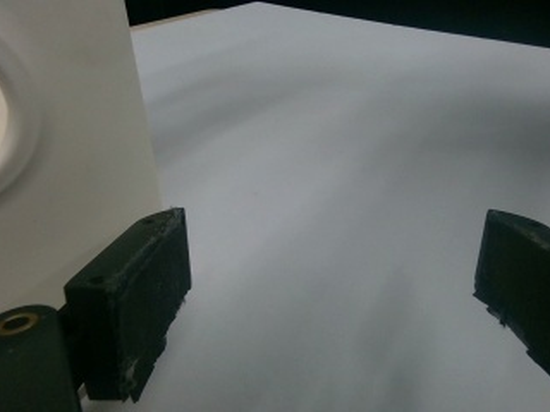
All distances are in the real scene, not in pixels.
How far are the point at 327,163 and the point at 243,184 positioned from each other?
0.06 m

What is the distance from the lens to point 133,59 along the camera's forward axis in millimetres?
96

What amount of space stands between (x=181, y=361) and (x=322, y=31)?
1.569 ft

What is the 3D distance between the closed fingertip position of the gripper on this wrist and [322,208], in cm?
9.7

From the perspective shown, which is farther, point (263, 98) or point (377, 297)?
point (263, 98)

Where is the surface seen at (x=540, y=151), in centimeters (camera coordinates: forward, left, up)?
(26.1, -19.6, 4.0)

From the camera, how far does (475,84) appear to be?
36.2 cm

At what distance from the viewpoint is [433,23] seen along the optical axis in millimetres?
561

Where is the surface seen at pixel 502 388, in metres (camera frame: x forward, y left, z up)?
(0.128, -0.082, -0.066)

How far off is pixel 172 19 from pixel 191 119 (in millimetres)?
314

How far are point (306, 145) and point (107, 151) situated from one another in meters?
0.18

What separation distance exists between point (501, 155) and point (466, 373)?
0.18 meters

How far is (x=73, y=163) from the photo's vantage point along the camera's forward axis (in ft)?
0.29

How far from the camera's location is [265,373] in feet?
0.44

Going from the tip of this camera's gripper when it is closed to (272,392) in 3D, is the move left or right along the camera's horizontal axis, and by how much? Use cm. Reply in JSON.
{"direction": "left", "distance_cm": 1.8}

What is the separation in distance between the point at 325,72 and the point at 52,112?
1.108 ft

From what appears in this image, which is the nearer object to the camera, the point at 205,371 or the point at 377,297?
the point at 205,371

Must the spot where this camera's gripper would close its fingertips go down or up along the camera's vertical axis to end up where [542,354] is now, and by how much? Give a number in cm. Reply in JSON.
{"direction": "down", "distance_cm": 2.3}

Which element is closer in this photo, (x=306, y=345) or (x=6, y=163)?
(x=6, y=163)

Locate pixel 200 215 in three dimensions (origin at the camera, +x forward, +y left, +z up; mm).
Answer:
(205, 40, -5)

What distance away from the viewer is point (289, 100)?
0.33m

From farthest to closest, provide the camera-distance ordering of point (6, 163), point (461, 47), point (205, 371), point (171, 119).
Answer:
point (461, 47) > point (171, 119) > point (205, 371) > point (6, 163)

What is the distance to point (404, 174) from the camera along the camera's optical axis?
0.776 ft

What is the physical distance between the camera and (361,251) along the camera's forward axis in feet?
0.60

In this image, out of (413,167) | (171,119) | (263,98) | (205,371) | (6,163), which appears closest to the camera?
(6,163)

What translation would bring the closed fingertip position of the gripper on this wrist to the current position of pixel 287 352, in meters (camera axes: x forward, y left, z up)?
(0.028, 0.013, -0.048)

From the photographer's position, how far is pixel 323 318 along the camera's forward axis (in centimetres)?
15.3
